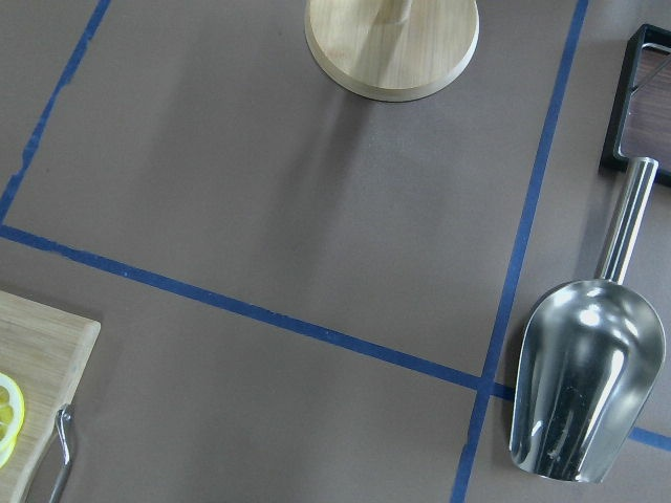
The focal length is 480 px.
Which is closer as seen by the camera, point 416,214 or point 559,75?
point 416,214

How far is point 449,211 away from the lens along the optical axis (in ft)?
1.275

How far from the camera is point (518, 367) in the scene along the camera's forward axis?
0.365 meters

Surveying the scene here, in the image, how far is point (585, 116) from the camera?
409 mm

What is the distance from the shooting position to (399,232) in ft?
1.260

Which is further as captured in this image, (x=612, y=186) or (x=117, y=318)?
(x=612, y=186)

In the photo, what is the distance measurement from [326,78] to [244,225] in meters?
0.144

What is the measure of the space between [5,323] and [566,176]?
44.4 cm

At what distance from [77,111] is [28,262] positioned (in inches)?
5.04

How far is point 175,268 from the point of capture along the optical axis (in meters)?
0.373

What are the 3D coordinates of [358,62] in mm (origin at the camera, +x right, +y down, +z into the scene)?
(18, -156, 402)

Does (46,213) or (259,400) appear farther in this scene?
(46,213)

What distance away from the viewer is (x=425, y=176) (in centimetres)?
39.4

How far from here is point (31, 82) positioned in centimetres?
40.1

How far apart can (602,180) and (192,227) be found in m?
0.334

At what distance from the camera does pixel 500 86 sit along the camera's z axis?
1.351 ft

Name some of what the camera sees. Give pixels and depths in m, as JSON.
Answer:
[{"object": "metal scoop", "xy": [582, 387], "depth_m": 0.332}]

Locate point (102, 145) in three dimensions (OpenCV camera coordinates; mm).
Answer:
(-190, -85, 392)
